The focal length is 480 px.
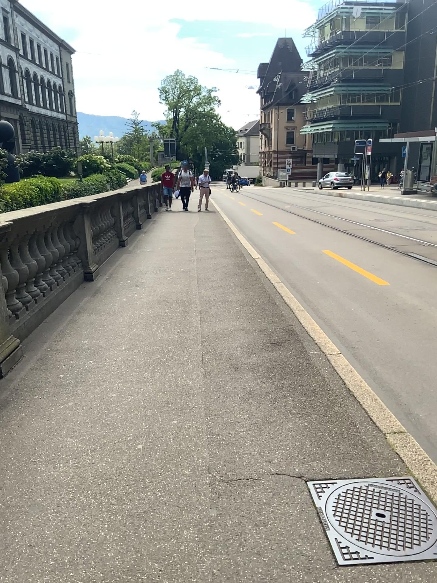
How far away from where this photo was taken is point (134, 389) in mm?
3262

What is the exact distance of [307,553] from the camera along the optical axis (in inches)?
73.5

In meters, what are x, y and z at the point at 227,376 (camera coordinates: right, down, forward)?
(0.07, 0.66, 3.51)

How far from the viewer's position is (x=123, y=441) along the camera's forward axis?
2627mm

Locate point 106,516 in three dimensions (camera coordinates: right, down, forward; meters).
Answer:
(-0.47, 0.98, 2.06)

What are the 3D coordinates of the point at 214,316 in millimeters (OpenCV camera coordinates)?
(-36, 313, 4812)

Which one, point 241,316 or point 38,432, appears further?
point 241,316

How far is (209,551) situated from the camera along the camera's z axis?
189 cm

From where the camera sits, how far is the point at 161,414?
293cm

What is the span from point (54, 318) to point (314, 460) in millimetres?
2872

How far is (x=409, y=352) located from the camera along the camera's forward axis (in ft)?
13.8

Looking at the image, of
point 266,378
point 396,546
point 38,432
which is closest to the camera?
point 396,546

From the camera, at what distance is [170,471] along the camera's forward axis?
7.79 ft

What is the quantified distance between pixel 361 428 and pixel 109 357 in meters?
1.96

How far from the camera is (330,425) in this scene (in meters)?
2.83

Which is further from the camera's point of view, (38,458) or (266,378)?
(266,378)

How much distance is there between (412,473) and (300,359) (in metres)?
1.51

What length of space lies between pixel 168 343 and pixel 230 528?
2.21 m

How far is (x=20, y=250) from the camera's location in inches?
168

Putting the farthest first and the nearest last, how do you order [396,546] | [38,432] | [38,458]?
[38,432] → [38,458] → [396,546]

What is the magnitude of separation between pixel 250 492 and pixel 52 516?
2.85 feet

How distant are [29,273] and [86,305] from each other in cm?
73
